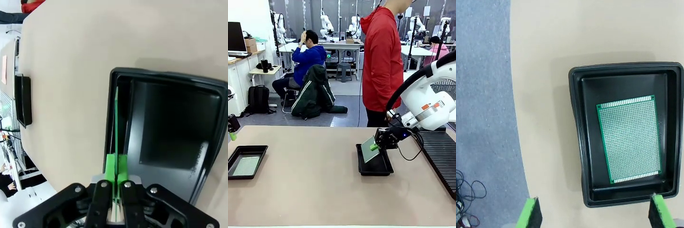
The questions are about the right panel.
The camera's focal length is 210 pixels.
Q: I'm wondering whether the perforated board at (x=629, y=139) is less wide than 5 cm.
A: No
